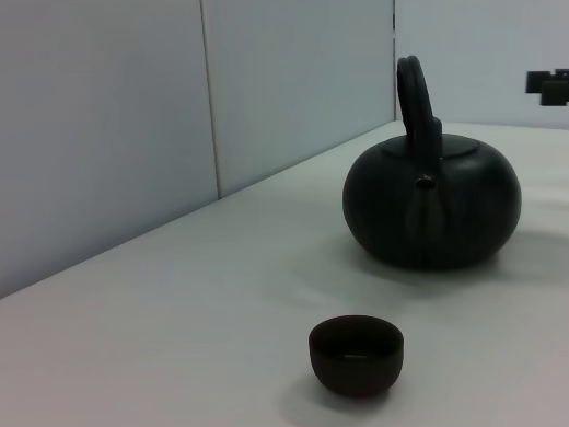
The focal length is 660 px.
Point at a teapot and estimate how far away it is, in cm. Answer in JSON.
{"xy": [432, 199], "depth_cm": 41.9}
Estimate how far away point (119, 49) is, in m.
0.581
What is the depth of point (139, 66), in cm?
60.0
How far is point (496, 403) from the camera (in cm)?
34.6
